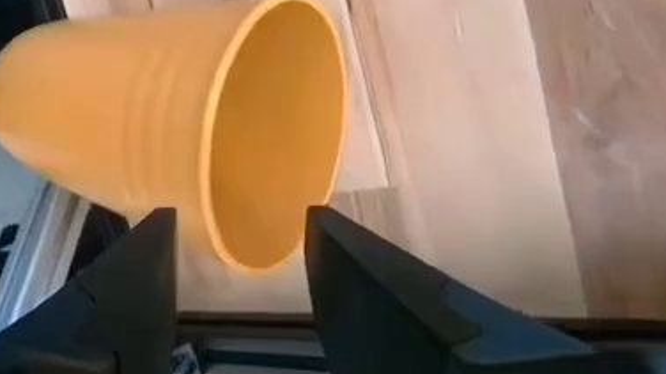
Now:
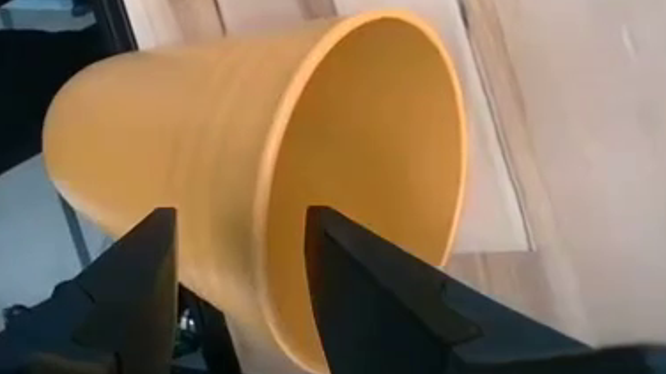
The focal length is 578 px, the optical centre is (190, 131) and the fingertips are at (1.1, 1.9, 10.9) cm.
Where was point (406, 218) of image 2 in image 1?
[305, 170]
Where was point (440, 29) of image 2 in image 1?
[331, 11]
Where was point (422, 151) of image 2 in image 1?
[314, 108]
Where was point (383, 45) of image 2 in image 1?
[290, 24]
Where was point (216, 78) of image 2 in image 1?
[153, 50]
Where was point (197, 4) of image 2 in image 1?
out of view
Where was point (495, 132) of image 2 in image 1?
[367, 96]
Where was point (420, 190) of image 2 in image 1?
[313, 146]
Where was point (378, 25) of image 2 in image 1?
[286, 7]
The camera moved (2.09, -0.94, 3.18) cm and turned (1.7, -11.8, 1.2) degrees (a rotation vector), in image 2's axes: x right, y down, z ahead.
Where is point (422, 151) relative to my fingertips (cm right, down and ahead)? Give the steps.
In image 1: (314, 108)
Lens distortion: small
With the camera's turn undone = (314, 108) rotated by (-1.7, 11.8, -1.2) degrees = (446, 120)
Shift in y = 120 - 151 = -31 px
Pixels from centre = 120 - 131 = -11 px
Depth = (focal length * move down - pixels from centre * move ahead) / shift = (578 * (-0.94) - (-11) * 3.18) / (-31) = (-543.32 - (-34.98)) / (-31) = -508.34 / (-31) = 16.4 cm
Right of the camera = (x - centre x) * depth / focal length = (422 - 190) * 16.4 / 578 = 6.6 cm
Down from the camera = (y - centre y) * depth / focal length = (151 - 131) * 16.4 / 578 = 0.6 cm
Offset = (right, down, depth) - fingertips = (6.6, 0.6, 16.4) - (1.1, 1.9, 10.9) = (5.5, -1.3, 5.5) cm
Would closing now pinch that exact spot? no
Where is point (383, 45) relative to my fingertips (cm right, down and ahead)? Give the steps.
In image 1: (290, 24)
Lens distortion: small
With the camera's turn undone = (290, 24) rotated by (-1.7, 11.8, -1.2) degrees = (416, 32)
Shift in x = 416 - 383 = 33 px
Pixels from centre = 416 - 190 = 226 px
Depth = (focal length * move right - pixels from centre * move ahead) / shift = (578 * 2.09 - 226 * 3.18) / 33 = (1208.02 - 718.68) / 33 = 489.34 / 33 = 14.8 cm
Right of the camera = (x - centre x) * depth / focal length = (383 - 190) * 14.8 / 578 = 4.9 cm
Down from the camera = (y - centre y) * depth / focal length = (45 - 131) * 14.8 / 578 = -2.2 cm
Offset = (right, down, depth) - fingertips = (4.9, -2.2, 14.8) - (1.1, 1.9, 10.9) = (3.8, -4.1, 3.9) cm
Would closing now pinch that exact spot? no
